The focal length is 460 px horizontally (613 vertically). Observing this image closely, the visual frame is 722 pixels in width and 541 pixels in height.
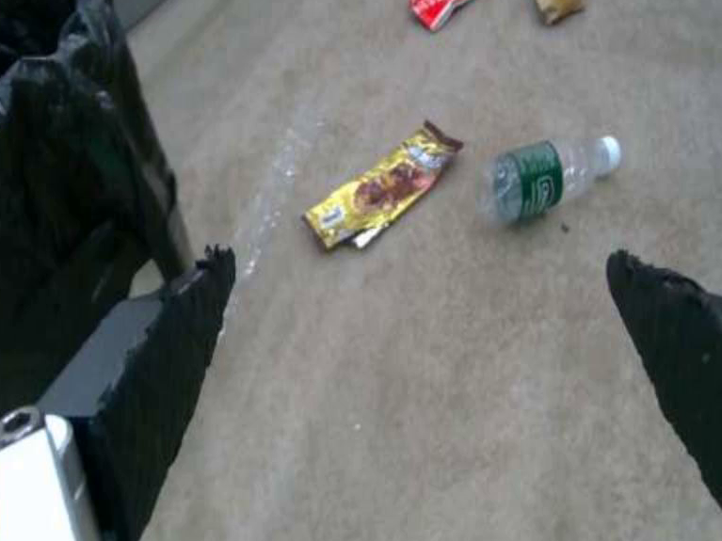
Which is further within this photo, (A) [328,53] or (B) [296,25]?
(B) [296,25]

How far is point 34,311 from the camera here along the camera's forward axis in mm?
315

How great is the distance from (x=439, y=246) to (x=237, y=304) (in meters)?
0.235

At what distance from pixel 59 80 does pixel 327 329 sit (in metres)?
0.289

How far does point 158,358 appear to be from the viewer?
0.087m

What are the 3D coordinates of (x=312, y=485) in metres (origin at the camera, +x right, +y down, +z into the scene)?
(-0.041, 0.141, 0.402)

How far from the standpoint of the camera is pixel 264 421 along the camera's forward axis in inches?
17.52

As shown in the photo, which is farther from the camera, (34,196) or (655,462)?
(655,462)

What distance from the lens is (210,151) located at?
69.7 centimetres

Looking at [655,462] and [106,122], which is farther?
[655,462]

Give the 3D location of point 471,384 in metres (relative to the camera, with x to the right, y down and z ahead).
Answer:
(0.104, 0.081, 0.429)

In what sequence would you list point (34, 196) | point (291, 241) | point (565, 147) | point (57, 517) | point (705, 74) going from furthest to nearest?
point (705, 74) > point (291, 241) > point (565, 147) > point (34, 196) > point (57, 517)

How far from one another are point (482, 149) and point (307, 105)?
0.282 meters

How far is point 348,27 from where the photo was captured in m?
0.840

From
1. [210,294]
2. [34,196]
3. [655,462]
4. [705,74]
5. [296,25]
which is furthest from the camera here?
[296,25]

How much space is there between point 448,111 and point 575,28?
26.3 cm

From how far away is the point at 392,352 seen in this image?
1.515ft

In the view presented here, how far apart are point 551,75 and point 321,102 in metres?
0.350

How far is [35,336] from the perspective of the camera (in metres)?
0.323

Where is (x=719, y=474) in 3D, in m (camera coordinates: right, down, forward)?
(0.071, 0.030, 0.087)

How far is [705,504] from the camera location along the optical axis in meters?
0.341

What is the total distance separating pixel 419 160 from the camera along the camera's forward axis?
1.950ft

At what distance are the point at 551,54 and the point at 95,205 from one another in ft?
2.132
